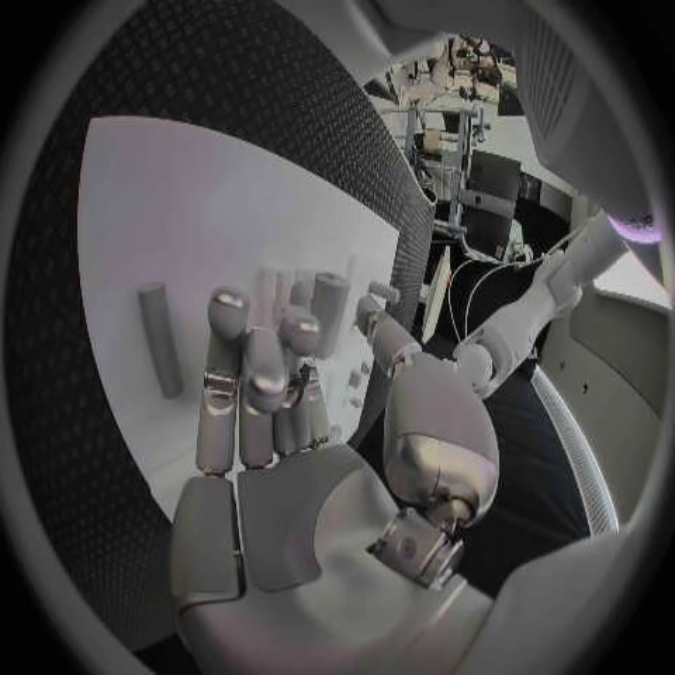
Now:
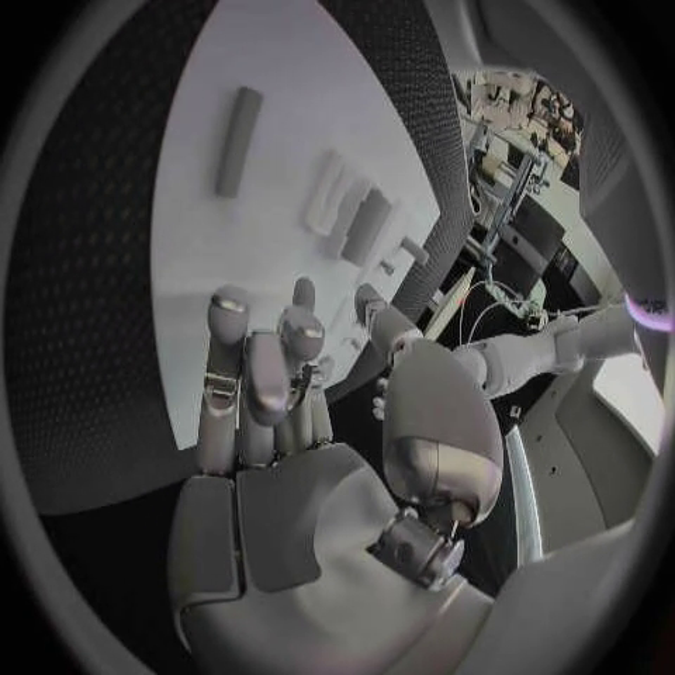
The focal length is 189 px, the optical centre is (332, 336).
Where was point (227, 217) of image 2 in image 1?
[186, 394]
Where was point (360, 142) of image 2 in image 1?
[289, 235]
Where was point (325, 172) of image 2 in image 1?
[263, 292]
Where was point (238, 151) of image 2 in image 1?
[165, 353]
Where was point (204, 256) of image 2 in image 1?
[182, 434]
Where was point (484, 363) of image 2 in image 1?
[487, 352]
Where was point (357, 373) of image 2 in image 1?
[369, 414]
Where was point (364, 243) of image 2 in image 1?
[328, 336]
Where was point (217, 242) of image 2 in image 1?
[187, 418]
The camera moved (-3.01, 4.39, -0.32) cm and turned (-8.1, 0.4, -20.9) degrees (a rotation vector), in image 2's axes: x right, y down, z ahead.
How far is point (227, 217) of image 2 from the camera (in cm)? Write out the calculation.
Match in image 1: (186, 394)
Lens distortion: too large to triangulate
Depth by eye ≈ 10.5 cm
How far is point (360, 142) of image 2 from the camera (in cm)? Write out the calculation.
Match in image 1: (289, 235)
Lens distortion: too large to triangulate
Depth by eye ≈ 12.7 cm
